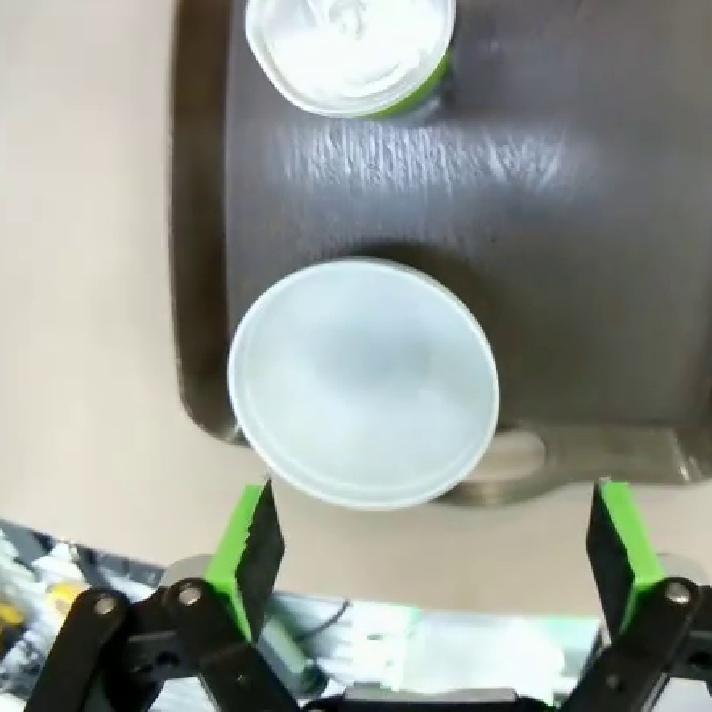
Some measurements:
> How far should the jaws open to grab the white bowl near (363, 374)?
11.6 centimetres
